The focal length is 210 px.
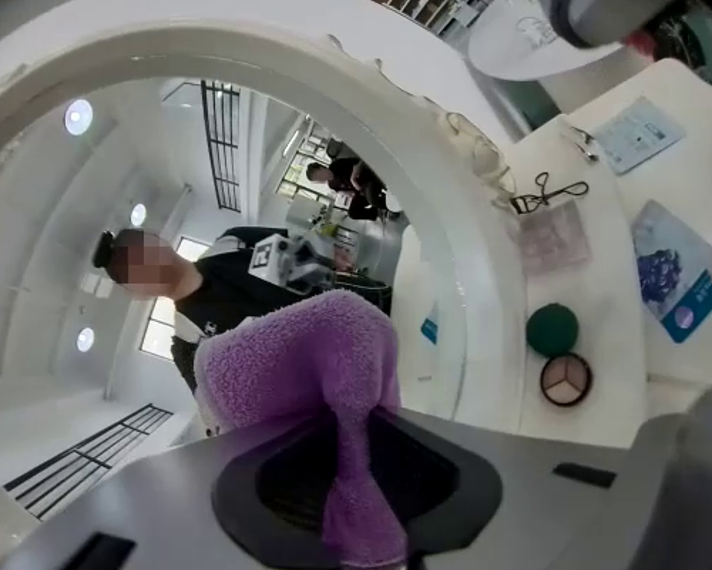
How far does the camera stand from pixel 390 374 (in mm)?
105

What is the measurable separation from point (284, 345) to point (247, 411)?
3.7cm

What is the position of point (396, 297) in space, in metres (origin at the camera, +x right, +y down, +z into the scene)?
(0.129, 0.037, 0.675)

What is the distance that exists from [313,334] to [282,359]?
1.9 cm

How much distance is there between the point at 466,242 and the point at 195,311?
0.652 meters

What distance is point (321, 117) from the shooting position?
0.639 feet

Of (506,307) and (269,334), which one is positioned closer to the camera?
(269,334)

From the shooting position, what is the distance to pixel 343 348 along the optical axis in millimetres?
99

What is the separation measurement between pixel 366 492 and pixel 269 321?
9.9 cm

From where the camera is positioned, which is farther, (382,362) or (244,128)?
(244,128)

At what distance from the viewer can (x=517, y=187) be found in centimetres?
26.1

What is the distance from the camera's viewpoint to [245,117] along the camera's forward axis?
296.4 cm

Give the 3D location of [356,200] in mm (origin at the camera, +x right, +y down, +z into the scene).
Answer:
(13, -1174, 2897)

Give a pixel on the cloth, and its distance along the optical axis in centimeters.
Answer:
[308,368], 9.6 centimeters

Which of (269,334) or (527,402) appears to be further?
(527,402)

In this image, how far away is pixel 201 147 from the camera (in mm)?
3539

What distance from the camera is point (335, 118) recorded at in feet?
0.625

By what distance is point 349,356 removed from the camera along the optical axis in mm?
98

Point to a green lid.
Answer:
[553, 328]
